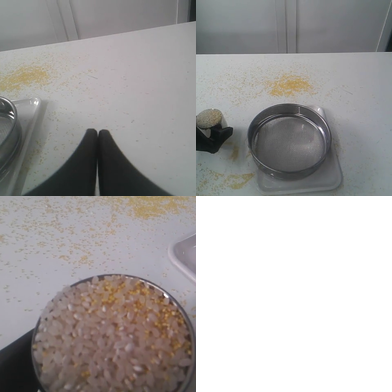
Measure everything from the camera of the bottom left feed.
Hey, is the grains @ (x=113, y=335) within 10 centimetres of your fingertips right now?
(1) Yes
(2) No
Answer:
1
